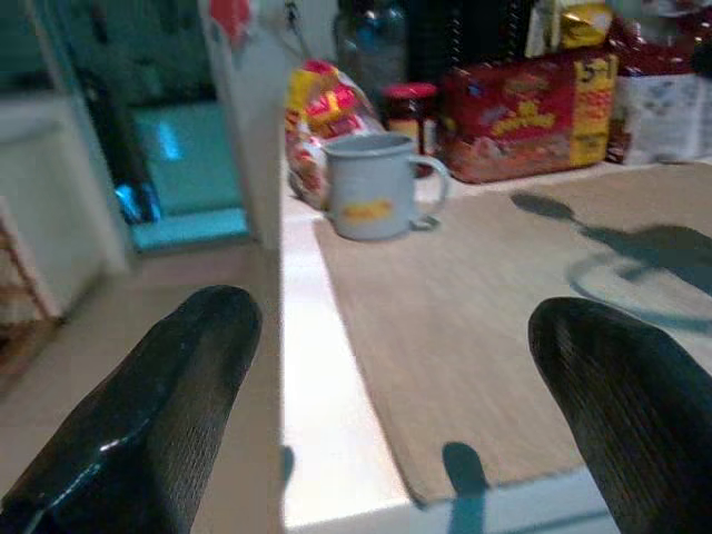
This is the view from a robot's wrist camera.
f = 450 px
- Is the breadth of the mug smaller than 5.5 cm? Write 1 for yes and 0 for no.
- 0
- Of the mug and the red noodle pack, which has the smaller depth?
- the mug
